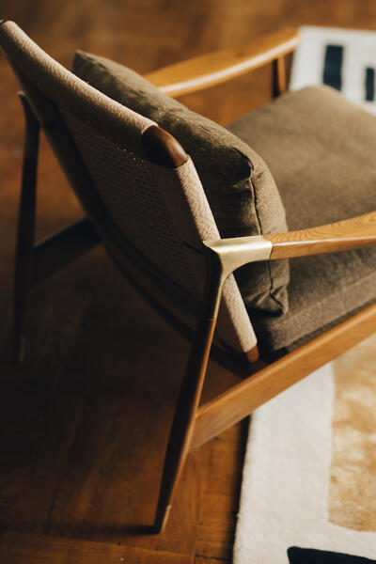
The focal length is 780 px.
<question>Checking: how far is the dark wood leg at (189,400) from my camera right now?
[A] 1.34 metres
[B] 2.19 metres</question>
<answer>A</answer>
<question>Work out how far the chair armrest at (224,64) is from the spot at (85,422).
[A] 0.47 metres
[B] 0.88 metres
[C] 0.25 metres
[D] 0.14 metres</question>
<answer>B</answer>
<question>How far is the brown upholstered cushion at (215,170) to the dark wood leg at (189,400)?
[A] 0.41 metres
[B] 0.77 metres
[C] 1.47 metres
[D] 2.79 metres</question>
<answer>A</answer>
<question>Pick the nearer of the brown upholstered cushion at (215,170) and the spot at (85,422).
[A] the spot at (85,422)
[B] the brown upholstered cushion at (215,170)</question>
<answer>B</answer>
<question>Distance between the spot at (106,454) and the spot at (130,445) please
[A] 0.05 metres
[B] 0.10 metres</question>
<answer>A</answer>
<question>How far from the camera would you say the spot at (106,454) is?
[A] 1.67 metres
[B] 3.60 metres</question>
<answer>A</answer>
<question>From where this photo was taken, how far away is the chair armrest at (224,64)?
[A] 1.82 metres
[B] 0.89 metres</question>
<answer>A</answer>
